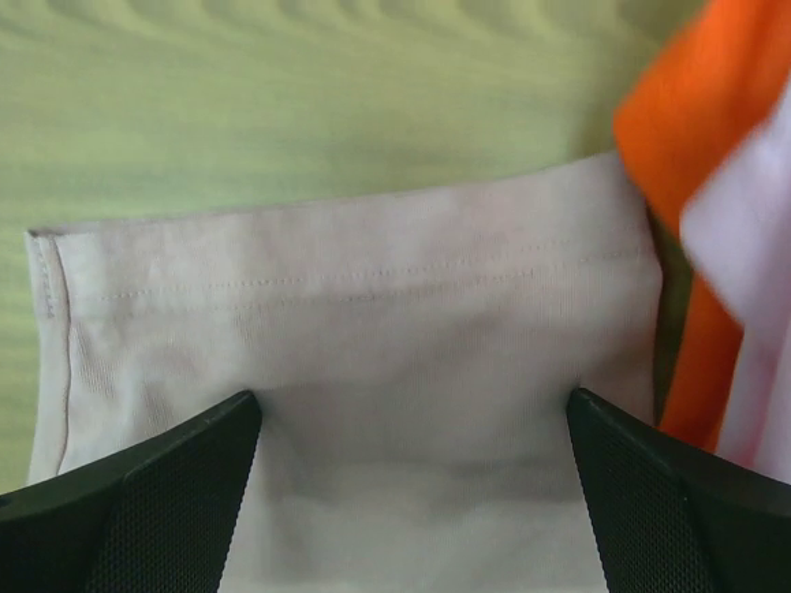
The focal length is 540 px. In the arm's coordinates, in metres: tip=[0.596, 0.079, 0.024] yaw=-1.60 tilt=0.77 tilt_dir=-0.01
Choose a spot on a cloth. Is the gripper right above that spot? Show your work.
Cloth: at (414, 334)
Going straight down, the gripper lands at: (409, 400)
Offset right in the image: about 0.002 m
Offset up in the image: about 0.018 m
Image right, in the arm's axes = (cos(yaw), sin(yaw)) = (cos(-1.60), sin(-1.60)) = (-0.029, -1.000)
Image up, in the arm's axes = (-sin(yaw), cos(yaw)) = (1.000, -0.029)
Move = offset right * image right + offset up * image up = 0.002 * (-0.029, -1.000) + 0.018 * (1.000, -0.029) = (0.018, -0.003) m
Goal = tip + move = (0.596, 0.079) + (0.018, -0.003) = (0.614, 0.076) m
Distance to move = sqrt(0.018^2 + (-0.003)^2) = 0.018 m
Lined up (within 0.02 m)? 0.018 < 0.02, so yes
